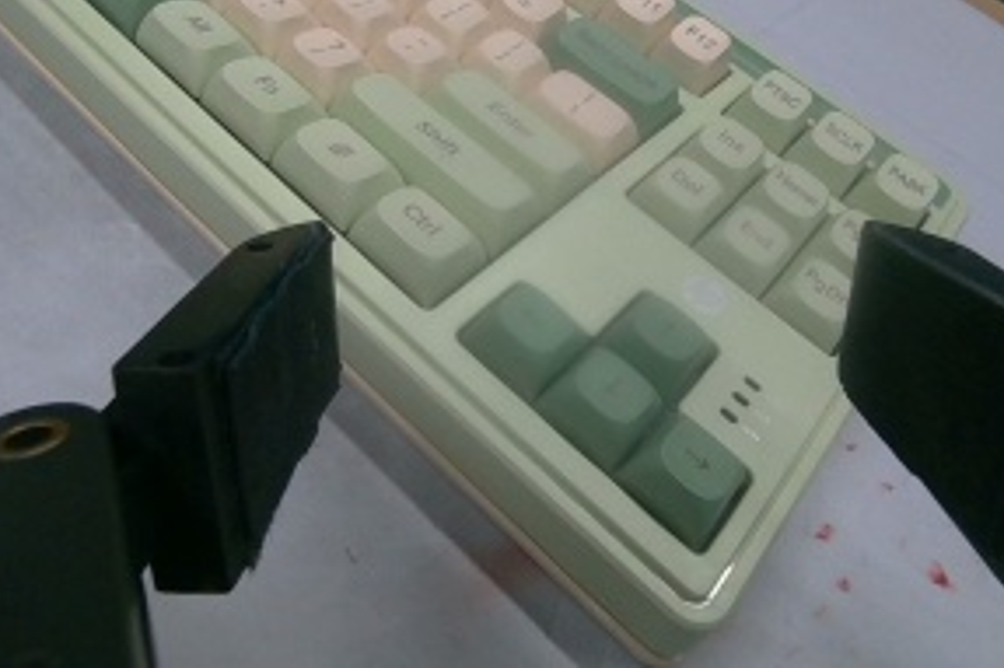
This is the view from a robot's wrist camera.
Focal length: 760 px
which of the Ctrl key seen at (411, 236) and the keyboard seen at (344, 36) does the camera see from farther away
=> The keyboard.
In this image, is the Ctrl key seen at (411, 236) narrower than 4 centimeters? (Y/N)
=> Y.
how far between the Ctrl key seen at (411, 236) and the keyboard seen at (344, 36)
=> 0.065 meters.
